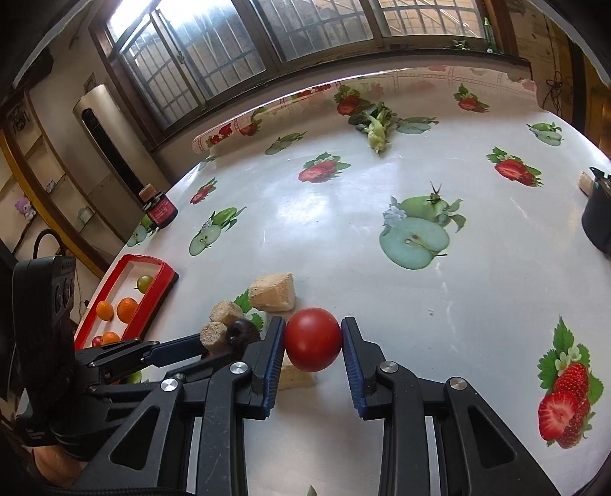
pixel (484,359) z-depth ... 11 centimeters.
pixel (232,82) distance from lens ... 124 centimeters.
depth reading for pixel (124,164) ... 131 centimeters.
farther item, pixel (487,300) vs pixel (224,251) ... Pixel (224,251).
